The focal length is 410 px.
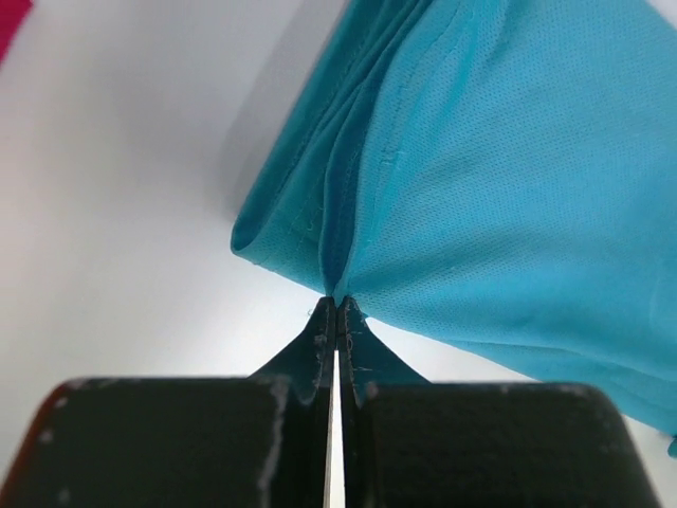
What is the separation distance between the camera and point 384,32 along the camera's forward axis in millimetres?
136

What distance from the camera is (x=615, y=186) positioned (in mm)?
188

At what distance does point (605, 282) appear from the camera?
21.9cm

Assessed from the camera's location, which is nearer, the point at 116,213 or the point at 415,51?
the point at 415,51

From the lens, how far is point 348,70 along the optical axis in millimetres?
142

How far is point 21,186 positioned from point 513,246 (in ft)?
0.643

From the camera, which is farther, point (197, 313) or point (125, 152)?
point (197, 313)

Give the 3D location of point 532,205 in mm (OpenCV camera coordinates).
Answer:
(84, -23, 181)

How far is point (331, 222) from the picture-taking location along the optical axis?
15.6cm

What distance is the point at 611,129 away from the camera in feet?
0.565

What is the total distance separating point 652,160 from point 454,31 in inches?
4.64

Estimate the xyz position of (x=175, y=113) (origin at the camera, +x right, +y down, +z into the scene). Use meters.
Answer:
(-0.058, -0.049, 0.141)

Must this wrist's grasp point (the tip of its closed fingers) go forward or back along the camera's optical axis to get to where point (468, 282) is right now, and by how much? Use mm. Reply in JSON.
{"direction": "forward", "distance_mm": 36}

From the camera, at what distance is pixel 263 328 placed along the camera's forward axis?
0.197 m

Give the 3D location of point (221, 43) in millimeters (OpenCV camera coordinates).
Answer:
(-39, -69, 134)

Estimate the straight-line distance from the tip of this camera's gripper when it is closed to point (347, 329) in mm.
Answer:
39

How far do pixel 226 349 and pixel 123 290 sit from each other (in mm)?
55

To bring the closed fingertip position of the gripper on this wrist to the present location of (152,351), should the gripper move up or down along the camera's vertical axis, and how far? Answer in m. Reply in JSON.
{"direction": "down", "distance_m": 0.026}

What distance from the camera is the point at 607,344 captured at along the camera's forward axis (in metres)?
0.240

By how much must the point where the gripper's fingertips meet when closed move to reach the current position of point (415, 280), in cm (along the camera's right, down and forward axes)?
(3.3, -0.8, 2.9)

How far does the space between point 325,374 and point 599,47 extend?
0.522 ft

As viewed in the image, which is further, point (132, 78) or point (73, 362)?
point (73, 362)

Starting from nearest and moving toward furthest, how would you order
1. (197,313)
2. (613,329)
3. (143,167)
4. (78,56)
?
(78,56) < (143,167) < (197,313) < (613,329)

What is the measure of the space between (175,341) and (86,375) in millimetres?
45

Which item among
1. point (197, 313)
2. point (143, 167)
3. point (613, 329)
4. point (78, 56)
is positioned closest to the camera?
point (78, 56)

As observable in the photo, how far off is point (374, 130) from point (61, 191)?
0.114 m

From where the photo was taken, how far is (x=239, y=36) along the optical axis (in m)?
0.134
